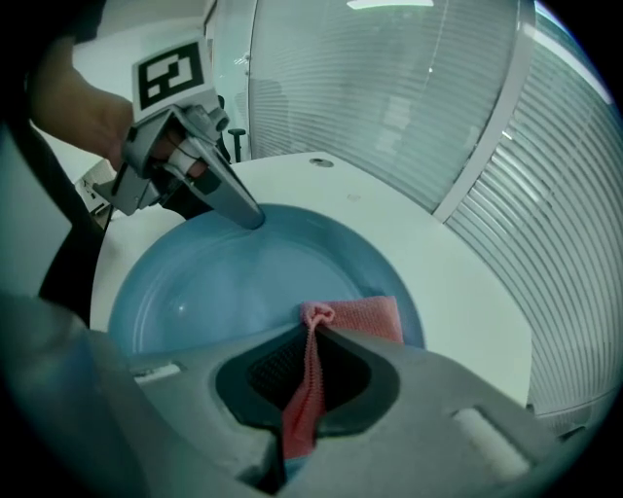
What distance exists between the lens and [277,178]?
0.894ft

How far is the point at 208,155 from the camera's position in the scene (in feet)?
0.29

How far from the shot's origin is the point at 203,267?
12.9cm

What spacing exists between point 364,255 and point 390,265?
2.7 cm

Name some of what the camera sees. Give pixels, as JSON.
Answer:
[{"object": "pink cloth", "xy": [365, 314]}]

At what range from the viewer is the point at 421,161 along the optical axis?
0.27 m

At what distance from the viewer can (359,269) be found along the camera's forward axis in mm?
142

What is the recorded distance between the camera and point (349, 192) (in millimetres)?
272

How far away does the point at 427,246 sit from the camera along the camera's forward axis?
0.674 feet

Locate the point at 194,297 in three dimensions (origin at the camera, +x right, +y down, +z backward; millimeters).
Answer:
(-113, 46, -113)

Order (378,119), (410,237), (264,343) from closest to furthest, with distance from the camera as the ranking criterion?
(264,343) → (410,237) → (378,119)

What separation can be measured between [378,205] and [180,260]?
30.4cm

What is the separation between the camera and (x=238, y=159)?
2.911 ft

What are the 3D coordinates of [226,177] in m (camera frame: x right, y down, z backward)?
(-0.073, -0.060, -0.106)

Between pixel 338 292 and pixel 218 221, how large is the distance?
0.14 metres

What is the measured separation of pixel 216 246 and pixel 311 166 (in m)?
0.29

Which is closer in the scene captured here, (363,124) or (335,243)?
(335,243)

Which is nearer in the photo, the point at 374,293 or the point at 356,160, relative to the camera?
the point at 374,293
